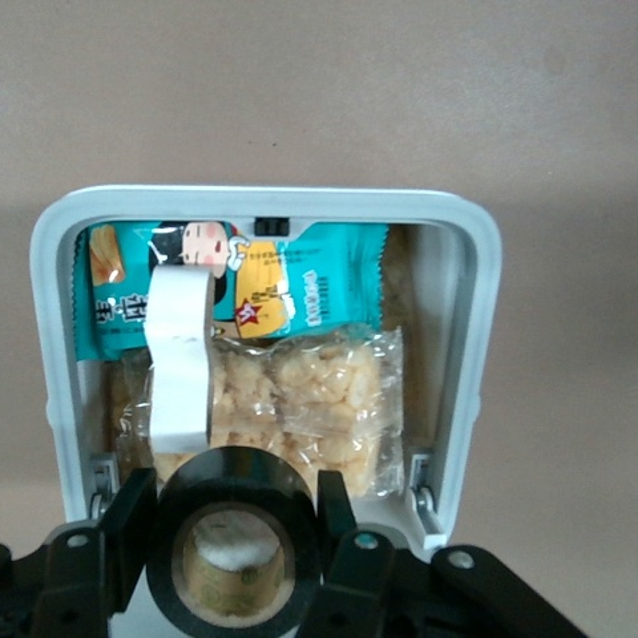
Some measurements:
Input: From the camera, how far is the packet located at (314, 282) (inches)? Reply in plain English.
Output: The depth of the packet located at (314, 282) is 6.8 inches.
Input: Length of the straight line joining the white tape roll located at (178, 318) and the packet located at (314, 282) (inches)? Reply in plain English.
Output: The estimated distance from the packet located at (314, 282) to the white tape roll located at (178, 318) is 1.8 inches.
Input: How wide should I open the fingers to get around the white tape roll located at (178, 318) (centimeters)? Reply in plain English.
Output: From the image, the width of the white tape roll located at (178, 318) is estimated at 1.8 centimeters.
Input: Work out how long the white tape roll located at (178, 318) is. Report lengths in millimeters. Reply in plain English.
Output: Taking its longest dimension, the white tape roll located at (178, 318) measures about 59 millimeters.
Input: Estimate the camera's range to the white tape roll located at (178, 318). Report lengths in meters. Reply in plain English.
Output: The camera is separated from the white tape roll located at (178, 318) by 0.162 meters.
